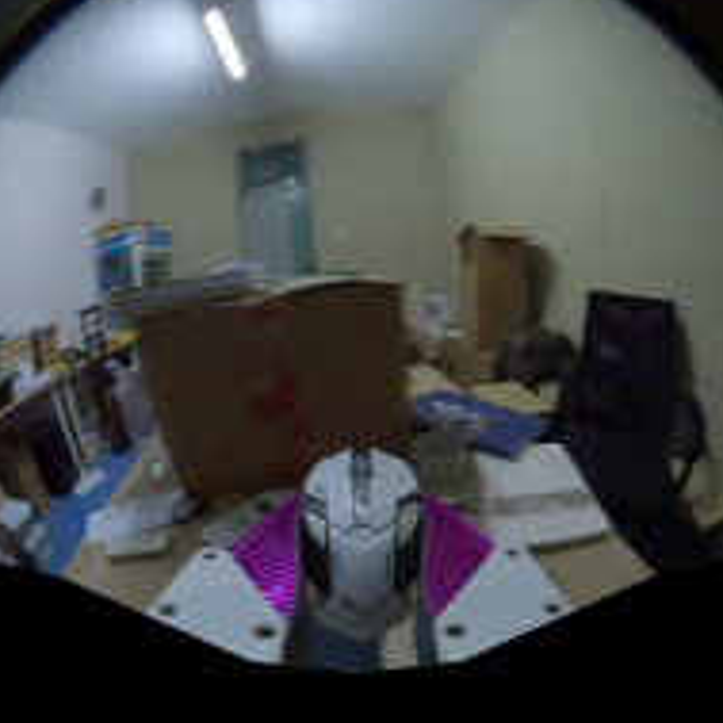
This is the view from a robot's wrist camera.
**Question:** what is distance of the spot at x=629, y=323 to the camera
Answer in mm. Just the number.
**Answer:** 1027

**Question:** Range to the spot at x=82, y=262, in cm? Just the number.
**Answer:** 233.3

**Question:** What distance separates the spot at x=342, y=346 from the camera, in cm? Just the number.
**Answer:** 49.4

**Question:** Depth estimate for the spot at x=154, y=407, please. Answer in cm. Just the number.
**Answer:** 43.9

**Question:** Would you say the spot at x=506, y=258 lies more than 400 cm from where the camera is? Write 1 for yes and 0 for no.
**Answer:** 0

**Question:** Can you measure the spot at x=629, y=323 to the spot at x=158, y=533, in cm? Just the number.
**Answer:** 159.9

